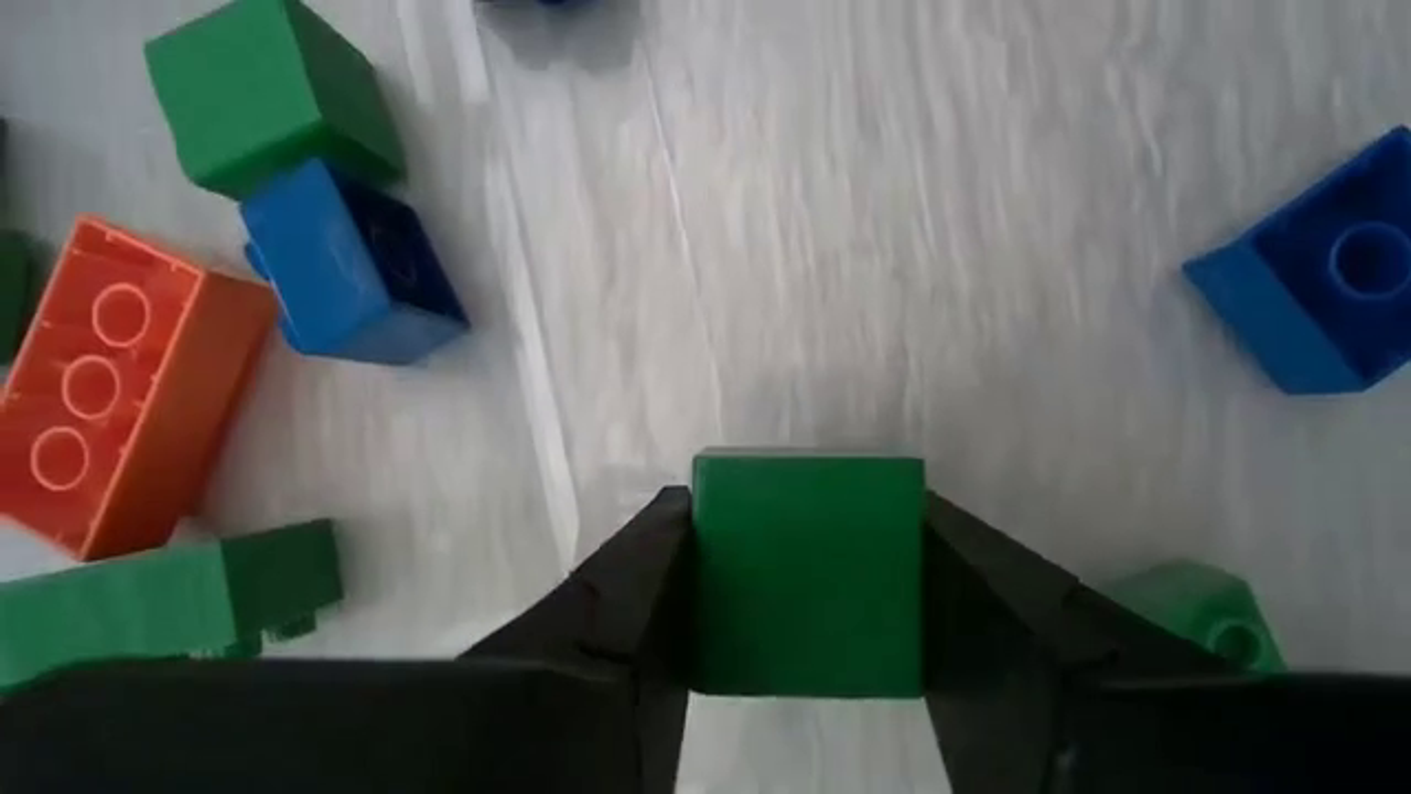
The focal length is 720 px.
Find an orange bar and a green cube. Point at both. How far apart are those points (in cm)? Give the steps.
Orange bar: pixel (111, 387), depth ~ 14.6 cm
Green cube: pixel (808, 572), depth ~ 9.0 cm
Offset across the image ~ 13.8 cm
Depth offset = 14.6 - 9.0 = 5.6 cm
Distance = sqrt(offset across the image**2 + depth offset**2) = sqrt(13.8**2 + 5.6**2) = 14.9 cm
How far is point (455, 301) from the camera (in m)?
0.155
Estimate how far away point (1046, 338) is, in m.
0.144
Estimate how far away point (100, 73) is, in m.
0.170
